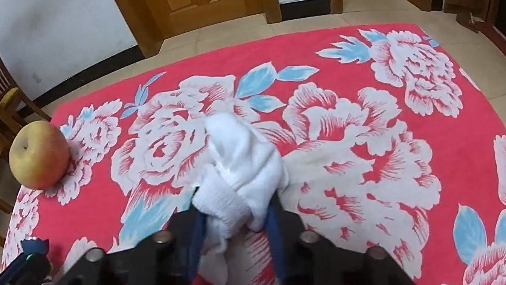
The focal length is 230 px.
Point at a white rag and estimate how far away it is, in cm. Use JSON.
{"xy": [244, 173], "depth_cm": 10.7}
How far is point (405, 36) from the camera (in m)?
0.19
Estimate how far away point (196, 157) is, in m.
0.16
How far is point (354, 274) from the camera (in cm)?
6.3
